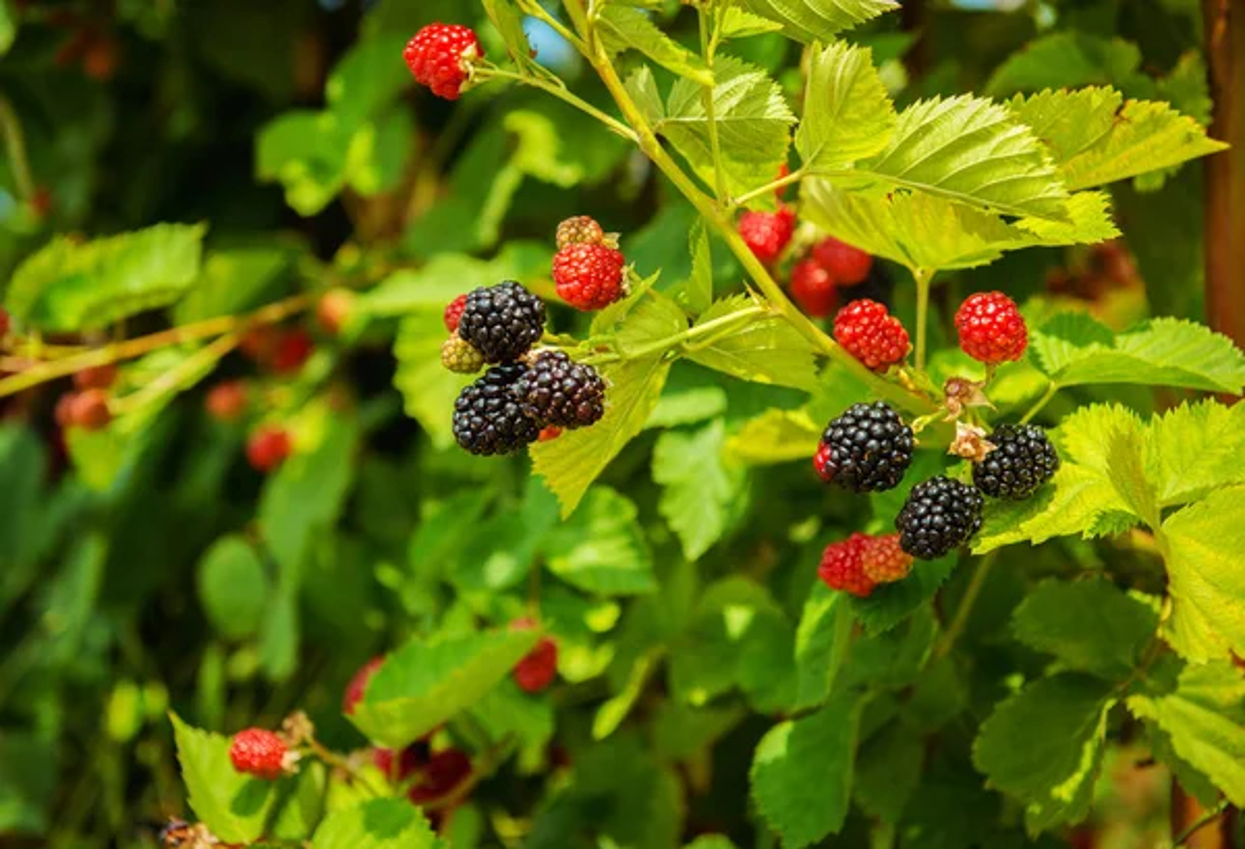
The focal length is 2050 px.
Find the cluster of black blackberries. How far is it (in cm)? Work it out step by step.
Position in the image: (941, 497)
Edges: (814, 459), (1036, 490)
Span in pixels = sqrt((1036 - 814)**2 + (490 - 459)**2) = 224 px
Real span ~ 5.0 cm
Distance = focal length * real span / span in pixels = 2050 * 5.0 / 224 = 45.8 cm
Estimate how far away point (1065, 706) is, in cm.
54.6
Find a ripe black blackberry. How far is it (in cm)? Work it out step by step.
Position in the image: (866, 449)
Edges: (818, 470), (909, 428)
Span in pixels = sqrt((909 - 818)**2 + (470 - 428)**2) = 100 px
Real span ~ 2.2 cm
Distance = focal length * real span / span in pixels = 2050 * 2.2 / 100 = 45.1 cm
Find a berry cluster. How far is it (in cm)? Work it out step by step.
Position in the image: (513, 372)
Edges: (467, 295), (546, 430)
Span in pixels = sqrt((546 - 467)**2 + (430 - 295)**2) = 156 px
Real span ~ 3.4 cm
Distance = focal length * real span / span in pixels = 2050 * 3.4 / 156 = 44.7 cm
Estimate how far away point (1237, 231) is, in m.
0.58
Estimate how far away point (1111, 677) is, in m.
0.55
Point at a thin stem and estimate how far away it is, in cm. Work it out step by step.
Position in the image: (561, 96)
Edges: (478, 69), (638, 140)
Span in pixels = sqrt((638 - 478)**2 + (140 - 69)**2) = 175 px
Real span ~ 4.0 cm
Distance = focal length * real span / span in pixels = 2050 * 4.0 / 175 = 46.9 cm
